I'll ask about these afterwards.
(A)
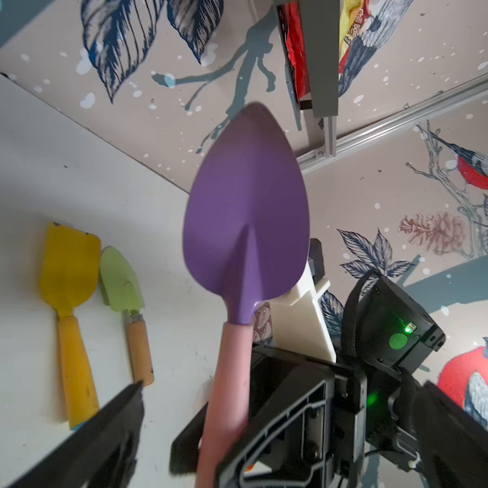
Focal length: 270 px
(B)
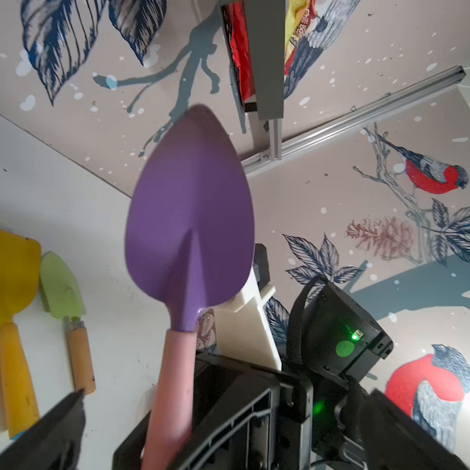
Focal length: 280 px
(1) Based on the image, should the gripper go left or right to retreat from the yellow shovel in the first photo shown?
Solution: right
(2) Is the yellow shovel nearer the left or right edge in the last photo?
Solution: left
